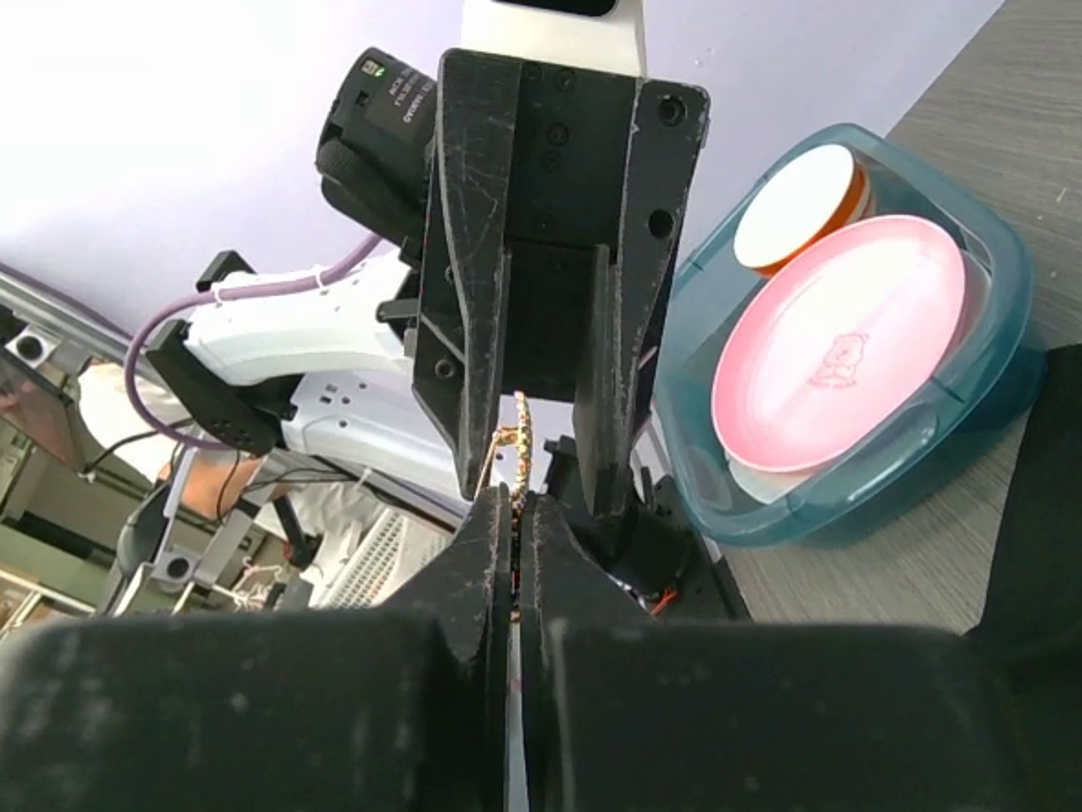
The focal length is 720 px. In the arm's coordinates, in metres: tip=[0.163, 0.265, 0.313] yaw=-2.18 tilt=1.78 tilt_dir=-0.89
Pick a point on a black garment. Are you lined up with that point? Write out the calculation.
Black garment: at (1049, 631)
Going straight down, the gripper lands: below the image
Error right in the image ≈ 0.025 m
Error up in the image ≈ 0.110 m
Image right, in the arm's axes = (cos(yaw), sin(yaw)) = (cos(-2.18), sin(-2.18)) = (-0.572, -0.820)
Image up, in the arm's axes = (-sin(yaw), cos(yaw)) = (0.820, -0.572)
Move = error right × image right + error up × image up = 0.025 × (-0.572, -0.820) + 0.110 × (0.820, -0.572) = (0.076, -0.083) m
Goal = tip + move = (0.163, 0.265) + (0.076, -0.083) = (0.239, 0.182) m
Length of the move = √(0.076² + (-0.083)²) = 0.113 m
Lined up (within 0.02 m)? 0.113 ≥ 0.02, so no
